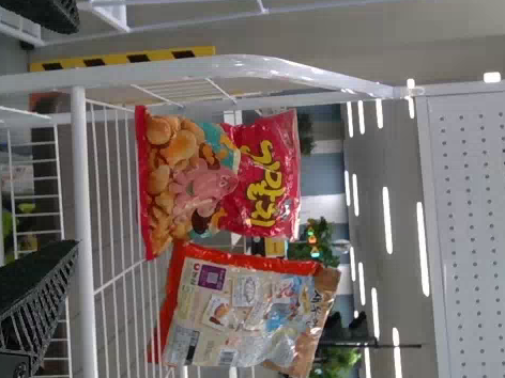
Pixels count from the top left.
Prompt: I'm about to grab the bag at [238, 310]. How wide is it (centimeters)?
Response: 19.8 cm.

